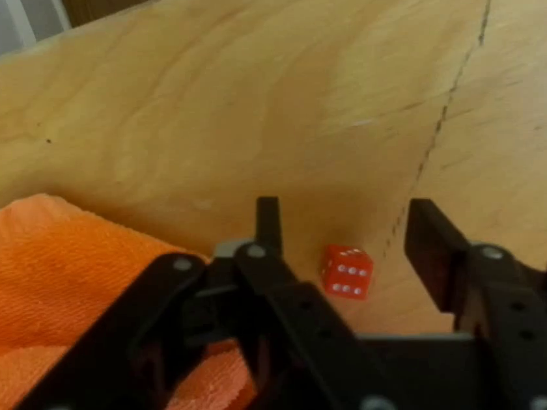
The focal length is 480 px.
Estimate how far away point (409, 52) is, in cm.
17.2
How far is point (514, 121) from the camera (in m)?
0.177
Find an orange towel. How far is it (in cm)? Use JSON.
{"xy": [31, 280], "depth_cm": 17.1}
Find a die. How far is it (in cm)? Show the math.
Location: (349, 273)
Opposite edges: (322, 268), (372, 276)
Size in pixels = √((372 - 322)² + (276 - 268)²) = 51 px
Real size ≈ 1.8 cm
Depth = focal length × real size / size in pixels = 480 × 1.8 / 51 = 16.9 cm
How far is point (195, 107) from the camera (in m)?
0.174
